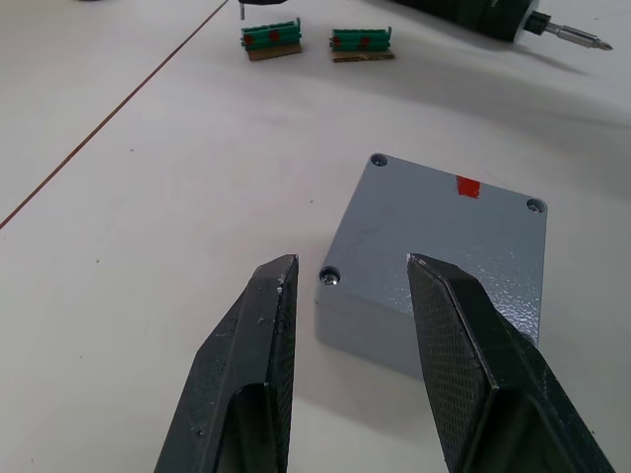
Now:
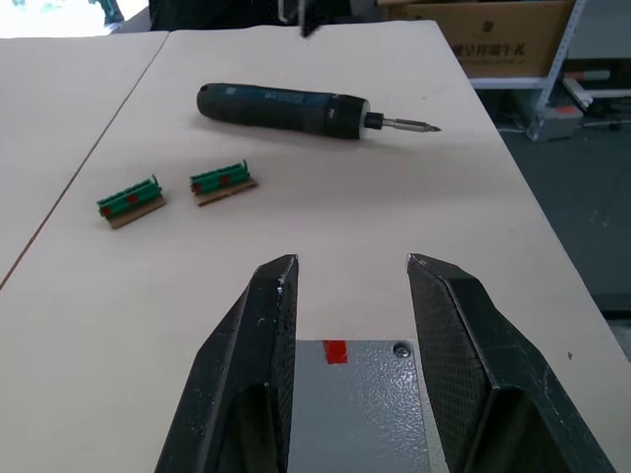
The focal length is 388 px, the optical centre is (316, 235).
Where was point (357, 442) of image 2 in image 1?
[474, 262]
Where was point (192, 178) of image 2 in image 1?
[334, 31]
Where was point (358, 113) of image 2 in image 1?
[523, 11]
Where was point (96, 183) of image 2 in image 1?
[239, 20]
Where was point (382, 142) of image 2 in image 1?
[535, 52]
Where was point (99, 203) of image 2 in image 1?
[243, 30]
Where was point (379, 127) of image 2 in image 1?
[539, 32]
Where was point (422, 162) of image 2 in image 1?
[576, 80]
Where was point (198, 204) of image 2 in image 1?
[333, 59]
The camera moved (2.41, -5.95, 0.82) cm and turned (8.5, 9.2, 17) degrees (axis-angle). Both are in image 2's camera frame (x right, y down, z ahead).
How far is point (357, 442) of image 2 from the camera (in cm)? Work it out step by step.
In image 1: (474, 262)
Lens distortion: small
With the camera's turn undone = (474, 262) rotated by (-8.5, -9.2, -17) degrees = (417, 280)
Parallax in y = 280 - 442 = -162 px
Pixels from centre = 280 - 235 = 45 px
Depth = (focal length * move down - pixels from centre * move ahead) / parallax = (388 * (-5.95) - 45 * 0.82) / (-162) = (-2308.6 - 36.9) / (-162) = -2345.5 / (-162) = 14.5 cm
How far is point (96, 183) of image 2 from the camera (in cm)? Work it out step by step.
In image 1: (239, 20)
Lens distortion: small
With the camera's turn undone = (239, 20) rotated by (-8.5, -9.2, -17) degrees = (128, 119)
Parallax in y = 119 - 183 = -64 px
Pixels from centre = 119 - 235 = -116 px
Depth = (focal length * move down - pixels from centre * move ahead) / parallax = (388 * (-5.95) - (-116) * 0.82) / (-64) = (-2308.6 - (-95.12)) / (-64) = -2213.48 / (-64) = 34.6 cm
